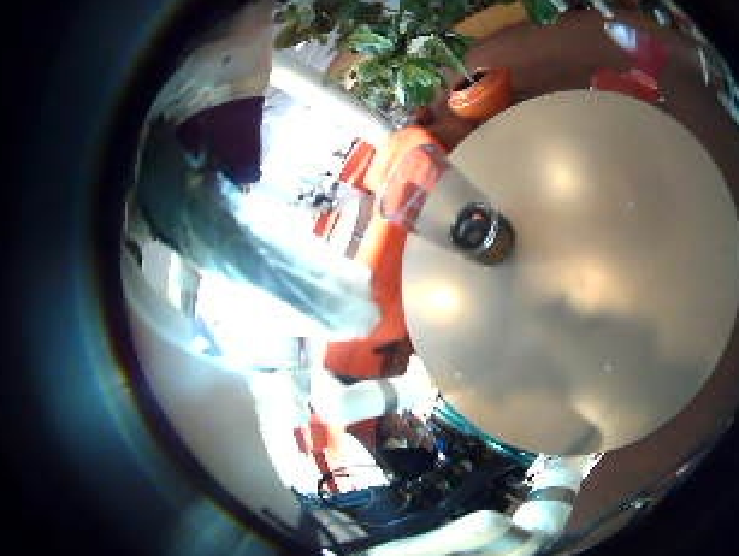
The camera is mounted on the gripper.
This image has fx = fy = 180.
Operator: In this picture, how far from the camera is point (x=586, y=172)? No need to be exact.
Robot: 13cm.
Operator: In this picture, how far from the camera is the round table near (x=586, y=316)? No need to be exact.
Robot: 14cm.
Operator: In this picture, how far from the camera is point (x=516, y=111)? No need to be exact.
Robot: 26cm.
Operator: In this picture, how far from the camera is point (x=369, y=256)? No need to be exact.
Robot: 110cm.
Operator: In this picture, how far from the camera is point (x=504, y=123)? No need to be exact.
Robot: 30cm.
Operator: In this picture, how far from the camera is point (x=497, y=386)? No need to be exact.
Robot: 26cm.
